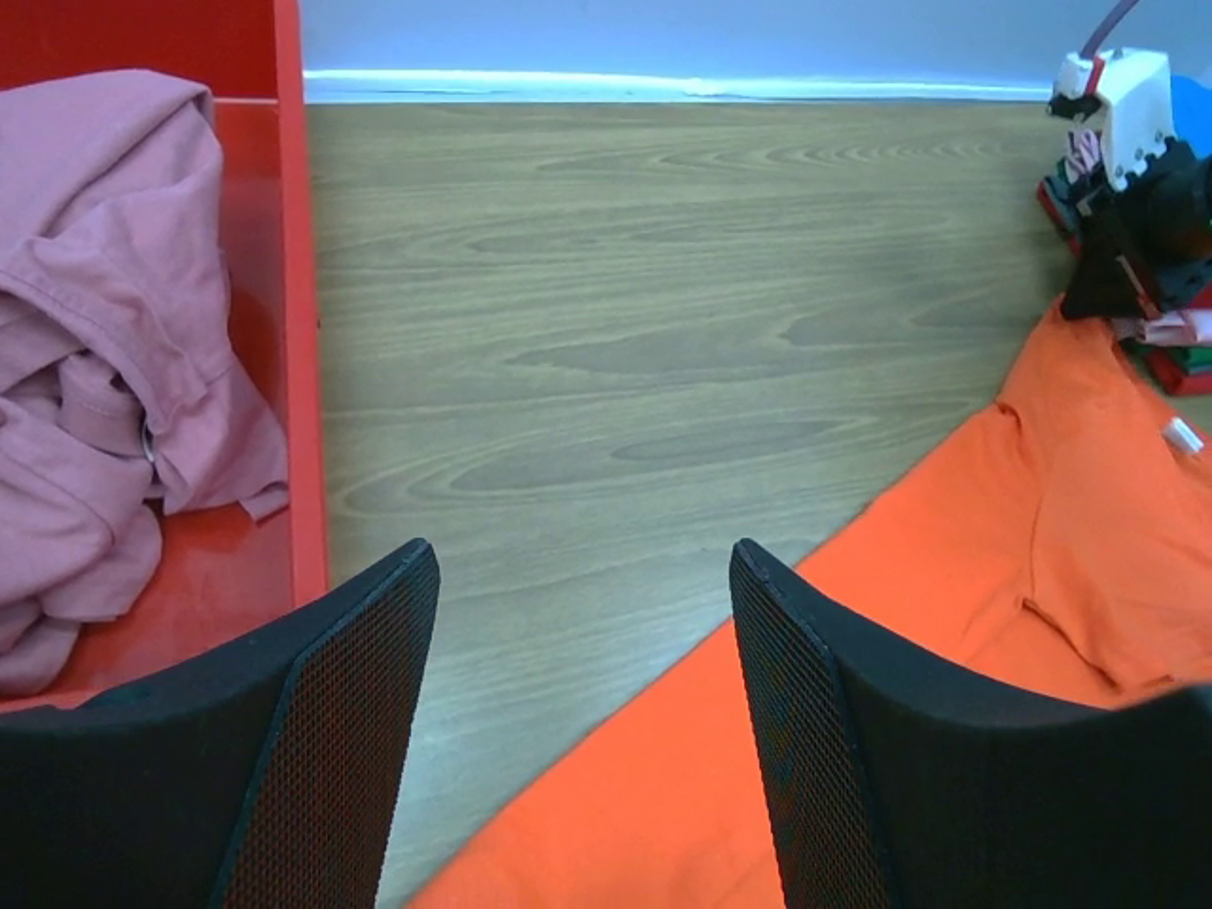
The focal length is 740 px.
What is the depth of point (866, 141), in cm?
62.6
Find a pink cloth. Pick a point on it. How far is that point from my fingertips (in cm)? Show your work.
Where the fingertips would meet: pixel (579, 557), depth ≈ 14.9 cm
Pink cloth: pixel (133, 406), depth ≈ 32.0 cm
Ahead = object depth − fingertip depth = 32.0 − 14.9 = 17.1 cm
Right of the fingertips ≈ -20.2 cm
Down from the fingertips ≈ -4.4 cm
Straight-line distance = √(ahead² + right² + down²) = √(17.1² + (-20.2)² + (-4.4)²) = 26.8 cm
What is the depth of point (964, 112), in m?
0.68
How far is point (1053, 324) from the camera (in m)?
0.55
